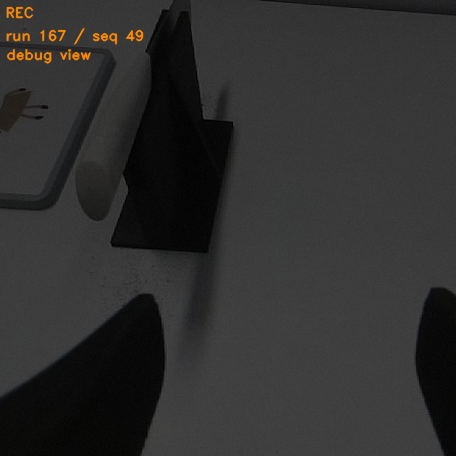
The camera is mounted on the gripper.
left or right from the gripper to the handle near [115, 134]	left
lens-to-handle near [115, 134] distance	27.8 cm
